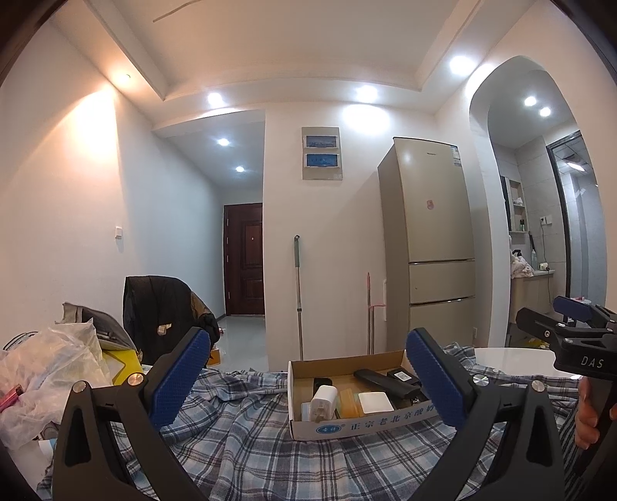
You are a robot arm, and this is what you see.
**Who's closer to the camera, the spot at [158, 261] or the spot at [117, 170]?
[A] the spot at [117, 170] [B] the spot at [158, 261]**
A

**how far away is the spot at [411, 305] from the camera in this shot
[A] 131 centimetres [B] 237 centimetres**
A

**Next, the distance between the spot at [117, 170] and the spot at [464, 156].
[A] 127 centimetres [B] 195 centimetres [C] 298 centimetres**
C

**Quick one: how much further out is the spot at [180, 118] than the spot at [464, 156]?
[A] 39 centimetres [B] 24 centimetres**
B

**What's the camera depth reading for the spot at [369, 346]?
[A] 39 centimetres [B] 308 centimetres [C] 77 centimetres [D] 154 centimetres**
D

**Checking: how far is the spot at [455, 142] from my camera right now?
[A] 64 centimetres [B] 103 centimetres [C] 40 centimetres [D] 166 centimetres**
D

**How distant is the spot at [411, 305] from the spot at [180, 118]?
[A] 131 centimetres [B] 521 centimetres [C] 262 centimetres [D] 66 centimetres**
C

